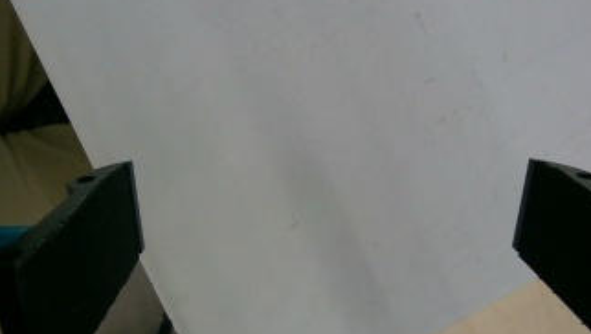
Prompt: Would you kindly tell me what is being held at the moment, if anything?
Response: Nothing appears to be held, as the space between the two jaws is empty.

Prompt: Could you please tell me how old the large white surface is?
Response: Sorry, the photo can't show that.

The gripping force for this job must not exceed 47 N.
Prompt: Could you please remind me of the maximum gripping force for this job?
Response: The maximum gripping force for this job is 47 N.

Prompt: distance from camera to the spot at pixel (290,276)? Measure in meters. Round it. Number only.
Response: 0.26

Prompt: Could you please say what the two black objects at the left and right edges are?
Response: The gripper's fingers.

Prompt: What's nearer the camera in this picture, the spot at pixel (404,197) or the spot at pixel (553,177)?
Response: spot at pixel (553,177)

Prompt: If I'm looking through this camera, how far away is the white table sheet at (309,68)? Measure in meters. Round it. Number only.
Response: 0.26

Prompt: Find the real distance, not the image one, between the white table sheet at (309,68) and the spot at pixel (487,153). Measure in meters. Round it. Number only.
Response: 0.13

